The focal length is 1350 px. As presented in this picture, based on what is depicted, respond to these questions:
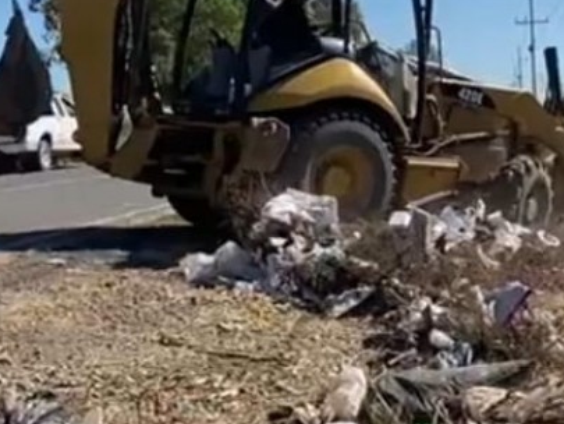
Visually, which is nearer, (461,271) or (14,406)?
(14,406)

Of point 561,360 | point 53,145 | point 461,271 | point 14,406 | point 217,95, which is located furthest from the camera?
point 53,145

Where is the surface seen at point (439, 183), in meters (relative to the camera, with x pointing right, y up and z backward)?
(1.48, 0.27, -12.70)

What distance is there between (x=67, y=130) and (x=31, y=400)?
25.7 meters

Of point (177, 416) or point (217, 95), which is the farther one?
point (217, 95)

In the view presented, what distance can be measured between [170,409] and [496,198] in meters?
7.85

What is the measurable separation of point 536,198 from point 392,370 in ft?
24.1

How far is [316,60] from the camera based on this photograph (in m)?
11.7

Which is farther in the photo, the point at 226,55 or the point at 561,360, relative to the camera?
the point at 226,55

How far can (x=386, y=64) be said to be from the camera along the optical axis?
12.5m

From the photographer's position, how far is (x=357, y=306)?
28.2 feet

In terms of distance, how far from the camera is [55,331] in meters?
7.61

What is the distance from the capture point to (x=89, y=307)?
8377 mm

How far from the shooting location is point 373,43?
12.4m

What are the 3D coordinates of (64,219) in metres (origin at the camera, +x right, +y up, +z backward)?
(-2.55, -0.09, -16.01)

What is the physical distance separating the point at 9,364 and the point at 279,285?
2728 mm

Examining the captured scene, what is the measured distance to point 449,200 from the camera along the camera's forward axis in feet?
42.3

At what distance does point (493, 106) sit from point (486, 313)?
6.42 m

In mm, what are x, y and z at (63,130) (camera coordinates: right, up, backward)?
(-4971, 1858, -30908)

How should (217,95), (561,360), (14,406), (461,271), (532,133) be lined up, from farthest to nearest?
(532,133)
(217,95)
(461,271)
(561,360)
(14,406)

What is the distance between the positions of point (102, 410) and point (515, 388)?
6.27 feet

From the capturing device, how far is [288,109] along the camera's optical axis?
1142cm

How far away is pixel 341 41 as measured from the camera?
12.1m
